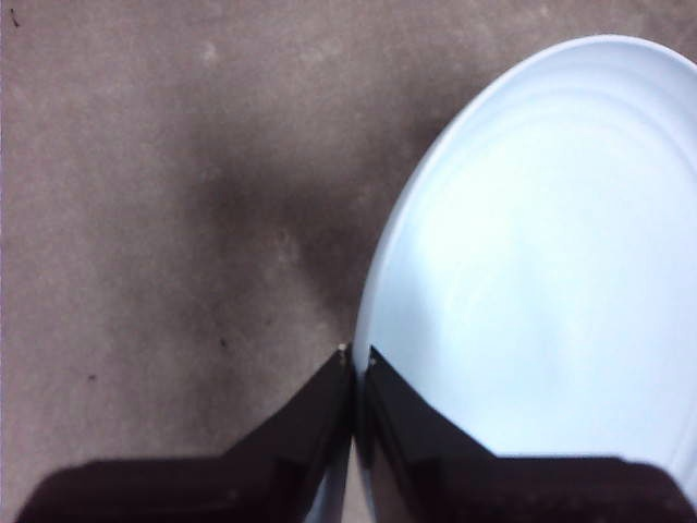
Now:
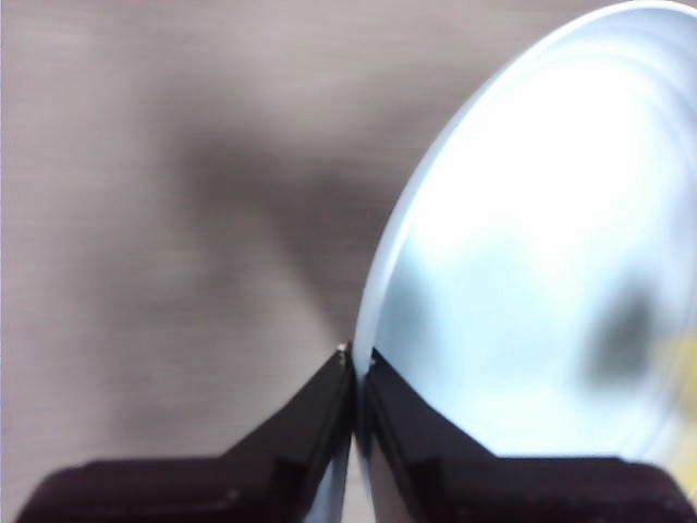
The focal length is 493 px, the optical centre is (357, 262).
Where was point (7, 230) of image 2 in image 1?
[119, 207]
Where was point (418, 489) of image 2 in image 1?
on the gripper
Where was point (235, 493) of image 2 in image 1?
on the gripper
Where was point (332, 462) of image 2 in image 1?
on the gripper
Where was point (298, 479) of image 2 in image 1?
on the gripper
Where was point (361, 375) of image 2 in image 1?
on the gripper
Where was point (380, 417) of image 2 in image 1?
on the gripper
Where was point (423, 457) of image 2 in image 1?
on the gripper
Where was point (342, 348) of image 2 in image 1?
on the gripper
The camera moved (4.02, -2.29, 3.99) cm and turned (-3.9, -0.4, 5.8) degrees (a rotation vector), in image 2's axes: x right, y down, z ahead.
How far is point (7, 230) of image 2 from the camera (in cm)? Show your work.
Match in image 1: (119, 207)
Lens distortion: small
Without the rotation = (119, 207) rotated by (3.9, 0.4, -5.8) degrees = (115, 197)
Parallax in x = 115 − 7 = 108 px
Pixels from centre = 115 − 357 = -242 px
Depth = (focal length × move right − pixels from centre × move ahead) / parallax = (493 × 4.02 − (-242) × 3.99) / 108 = (1981.86 − (-965.58)) / 108 = 2947.44 / 108 = 27.3 cm
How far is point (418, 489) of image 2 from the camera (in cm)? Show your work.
Match in image 1: it moves with the camera, so can't triangulate
Estimated depth ≈ 6.6 cm
